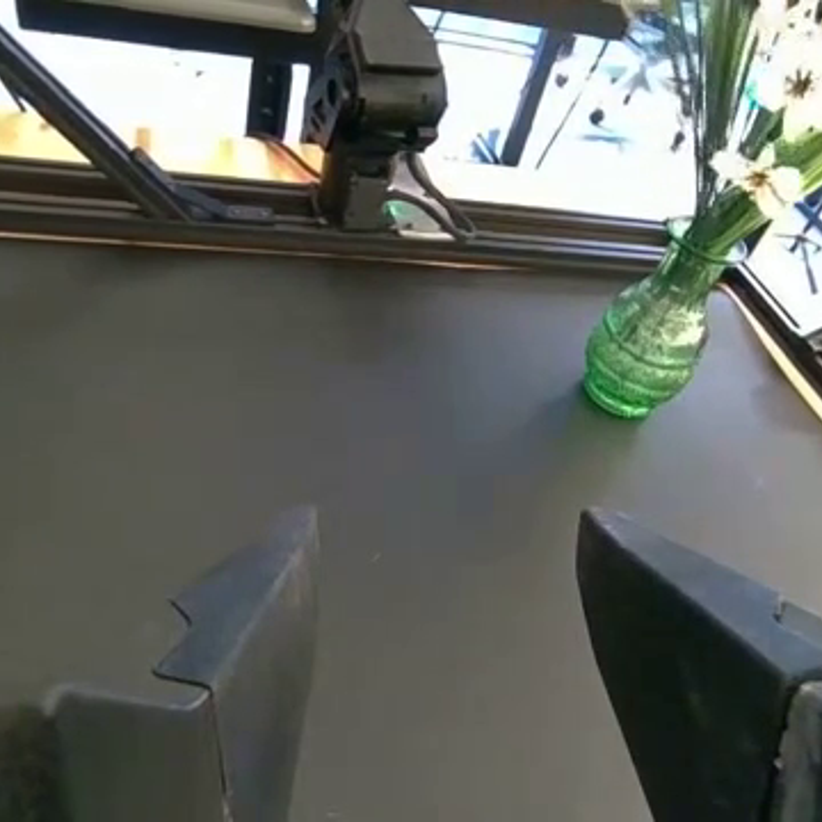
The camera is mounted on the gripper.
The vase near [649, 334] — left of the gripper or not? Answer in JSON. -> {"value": false}
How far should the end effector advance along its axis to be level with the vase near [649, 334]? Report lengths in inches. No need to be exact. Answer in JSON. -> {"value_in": 16}
